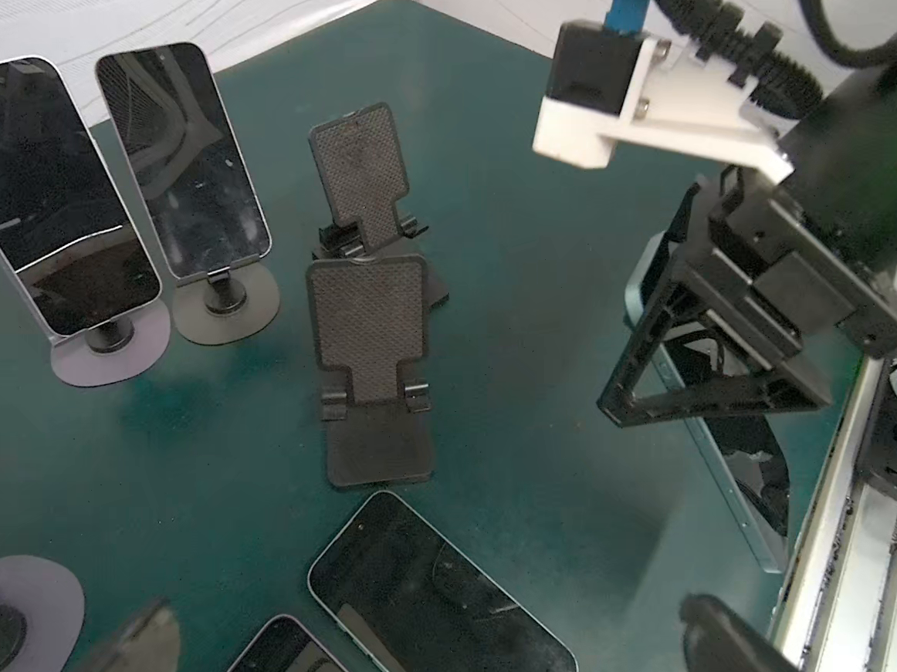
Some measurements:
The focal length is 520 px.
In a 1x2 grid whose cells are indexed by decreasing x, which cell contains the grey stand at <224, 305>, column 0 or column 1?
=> column 1
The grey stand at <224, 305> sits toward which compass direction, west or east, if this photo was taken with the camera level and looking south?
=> east
